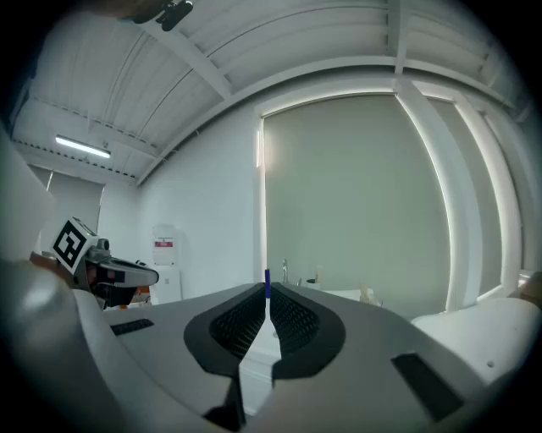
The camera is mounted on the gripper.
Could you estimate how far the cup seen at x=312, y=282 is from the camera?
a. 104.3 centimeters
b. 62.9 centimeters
b

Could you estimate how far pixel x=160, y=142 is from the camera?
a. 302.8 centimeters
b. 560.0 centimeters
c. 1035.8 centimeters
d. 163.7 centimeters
d

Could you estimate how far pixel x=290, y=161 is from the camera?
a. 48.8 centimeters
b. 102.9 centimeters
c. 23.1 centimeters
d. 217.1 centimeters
b

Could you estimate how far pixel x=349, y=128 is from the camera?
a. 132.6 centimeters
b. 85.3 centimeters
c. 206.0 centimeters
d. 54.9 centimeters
b

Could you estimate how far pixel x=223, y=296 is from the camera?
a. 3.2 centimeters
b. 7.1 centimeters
b

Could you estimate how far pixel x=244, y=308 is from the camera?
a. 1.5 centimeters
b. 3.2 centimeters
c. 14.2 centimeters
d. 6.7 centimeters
d

